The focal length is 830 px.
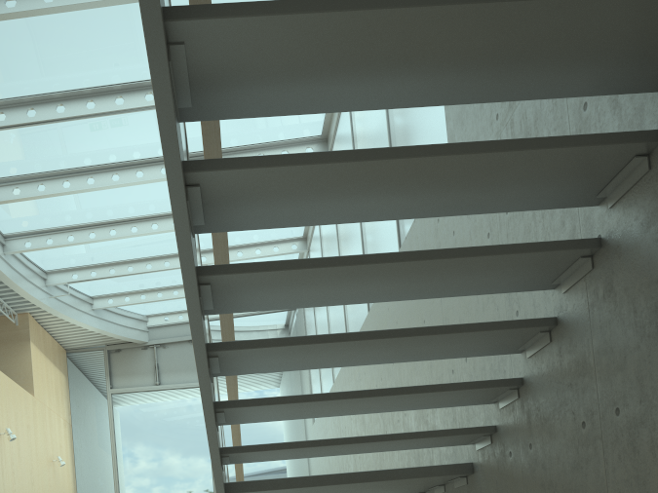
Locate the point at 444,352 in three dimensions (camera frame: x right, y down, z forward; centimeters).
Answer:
(54, 48, 397)

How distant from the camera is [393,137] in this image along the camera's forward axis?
23.9ft

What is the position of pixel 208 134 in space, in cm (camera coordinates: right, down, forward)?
(-51, -45, 381)

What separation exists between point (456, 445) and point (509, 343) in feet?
4.02

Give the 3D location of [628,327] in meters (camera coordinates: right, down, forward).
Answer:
(1.06, 0.29, 3.07)

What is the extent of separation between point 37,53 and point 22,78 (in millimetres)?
440

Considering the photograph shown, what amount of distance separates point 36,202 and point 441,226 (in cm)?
723

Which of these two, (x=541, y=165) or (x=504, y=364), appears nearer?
(x=541, y=165)

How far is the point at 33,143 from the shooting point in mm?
9908

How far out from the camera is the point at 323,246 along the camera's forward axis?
12.3m

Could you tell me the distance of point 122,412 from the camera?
16419mm

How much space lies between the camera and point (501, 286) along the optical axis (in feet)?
12.0

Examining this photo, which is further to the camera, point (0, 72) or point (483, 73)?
point (0, 72)

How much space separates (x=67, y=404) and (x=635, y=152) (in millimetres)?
14838

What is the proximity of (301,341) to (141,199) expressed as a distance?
341 inches

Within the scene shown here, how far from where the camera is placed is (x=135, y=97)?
9.25 m

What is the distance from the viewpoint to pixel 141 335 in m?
16.8

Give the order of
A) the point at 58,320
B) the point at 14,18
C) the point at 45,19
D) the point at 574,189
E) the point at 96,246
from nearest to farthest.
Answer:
the point at 574,189, the point at 14,18, the point at 45,19, the point at 96,246, the point at 58,320

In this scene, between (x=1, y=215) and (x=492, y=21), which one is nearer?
(x=492, y=21)

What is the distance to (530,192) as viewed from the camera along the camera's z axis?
3184 mm

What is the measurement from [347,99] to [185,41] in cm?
57

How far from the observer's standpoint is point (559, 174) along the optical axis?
3073 mm

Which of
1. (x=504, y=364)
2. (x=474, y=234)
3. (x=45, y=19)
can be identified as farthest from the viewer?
(x=45, y=19)
